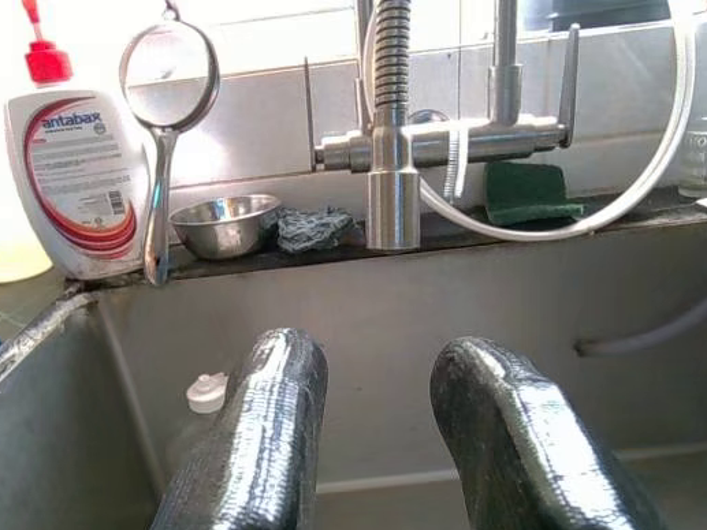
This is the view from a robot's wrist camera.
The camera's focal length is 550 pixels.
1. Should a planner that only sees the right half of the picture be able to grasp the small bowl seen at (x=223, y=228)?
No.
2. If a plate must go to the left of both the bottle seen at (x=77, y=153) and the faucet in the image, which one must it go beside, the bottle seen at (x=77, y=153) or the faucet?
The bottle.
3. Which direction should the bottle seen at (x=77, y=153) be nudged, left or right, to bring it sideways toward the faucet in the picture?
Right.
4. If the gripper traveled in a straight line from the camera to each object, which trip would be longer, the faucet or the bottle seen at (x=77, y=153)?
The bottle.
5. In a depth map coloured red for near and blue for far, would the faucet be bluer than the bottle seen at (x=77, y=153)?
No.
